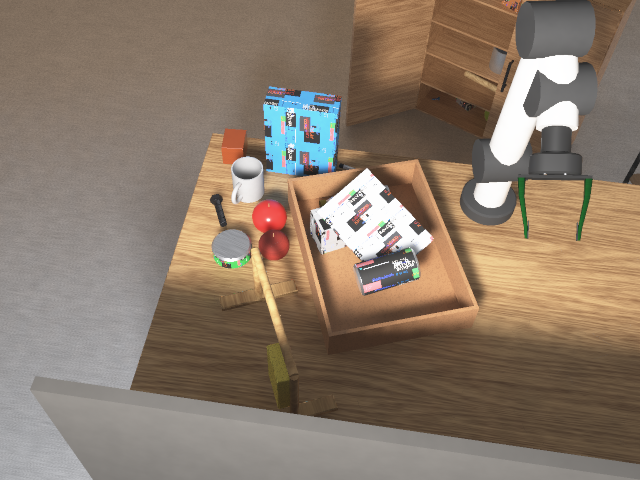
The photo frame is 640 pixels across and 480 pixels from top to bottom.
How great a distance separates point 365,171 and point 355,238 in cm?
14.6

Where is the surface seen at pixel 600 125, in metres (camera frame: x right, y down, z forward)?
(1.176, -0.480, 3.022)

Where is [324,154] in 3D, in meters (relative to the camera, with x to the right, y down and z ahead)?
(0.010, -0.192, 1.618)

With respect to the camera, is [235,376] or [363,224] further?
[363,224]

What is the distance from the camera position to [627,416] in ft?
4.451

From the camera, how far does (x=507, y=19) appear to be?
270.0cm

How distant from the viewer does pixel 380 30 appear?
2635mm

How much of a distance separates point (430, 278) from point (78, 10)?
101.74 inches

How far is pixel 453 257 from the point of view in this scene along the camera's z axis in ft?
4.847

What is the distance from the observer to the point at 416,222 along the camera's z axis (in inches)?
58.13

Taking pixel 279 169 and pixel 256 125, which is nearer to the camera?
pixel 279 169

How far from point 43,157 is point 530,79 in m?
2.131

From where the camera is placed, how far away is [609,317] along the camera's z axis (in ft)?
4.869

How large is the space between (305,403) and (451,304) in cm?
37.4

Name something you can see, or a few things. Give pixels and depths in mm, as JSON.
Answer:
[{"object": "book", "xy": [373, 220], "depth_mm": 1486}, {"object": "bolt", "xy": [219, 209], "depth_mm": 1600}]

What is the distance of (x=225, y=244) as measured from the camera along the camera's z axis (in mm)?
1525

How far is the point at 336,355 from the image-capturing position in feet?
4.646

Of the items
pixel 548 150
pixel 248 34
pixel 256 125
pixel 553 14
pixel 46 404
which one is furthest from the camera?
pixel 248 34
